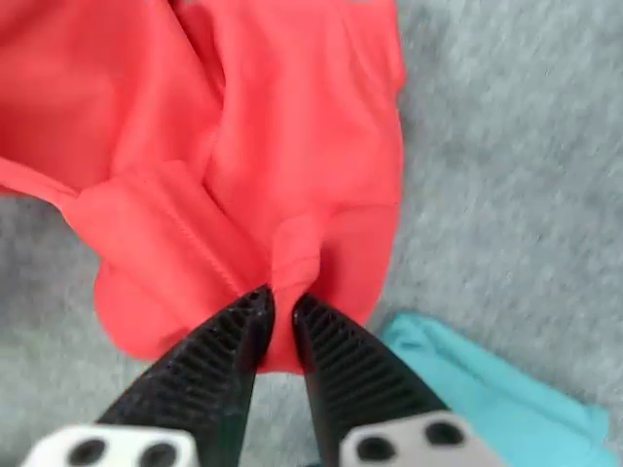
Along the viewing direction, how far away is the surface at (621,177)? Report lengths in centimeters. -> 25.2
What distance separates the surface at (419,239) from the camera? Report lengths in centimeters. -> 25.5
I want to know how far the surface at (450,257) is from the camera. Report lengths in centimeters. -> 26.0
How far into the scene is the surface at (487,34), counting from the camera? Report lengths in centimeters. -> 22.5
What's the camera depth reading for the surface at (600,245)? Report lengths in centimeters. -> 26.4
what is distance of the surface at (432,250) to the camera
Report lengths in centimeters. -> 25.8
